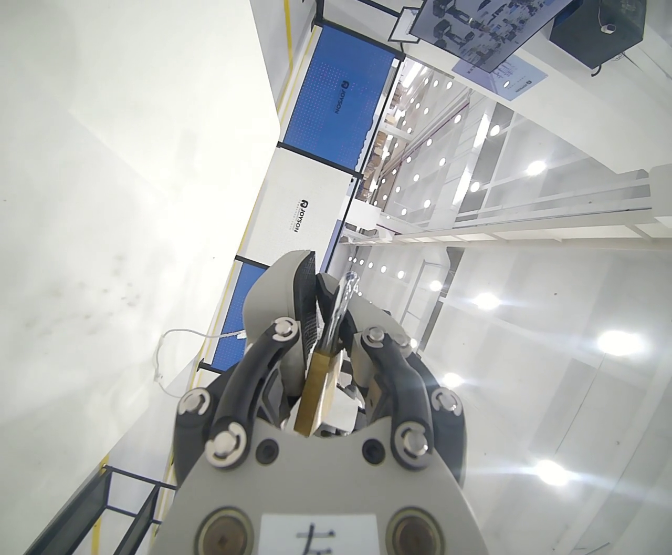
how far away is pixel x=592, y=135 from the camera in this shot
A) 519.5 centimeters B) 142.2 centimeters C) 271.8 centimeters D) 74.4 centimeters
C
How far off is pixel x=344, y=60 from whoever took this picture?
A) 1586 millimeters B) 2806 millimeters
B
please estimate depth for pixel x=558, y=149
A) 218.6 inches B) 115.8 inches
A
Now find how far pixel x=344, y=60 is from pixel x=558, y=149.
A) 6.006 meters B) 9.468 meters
A
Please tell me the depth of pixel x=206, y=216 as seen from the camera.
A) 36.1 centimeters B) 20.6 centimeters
A
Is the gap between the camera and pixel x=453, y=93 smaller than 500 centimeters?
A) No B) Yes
A
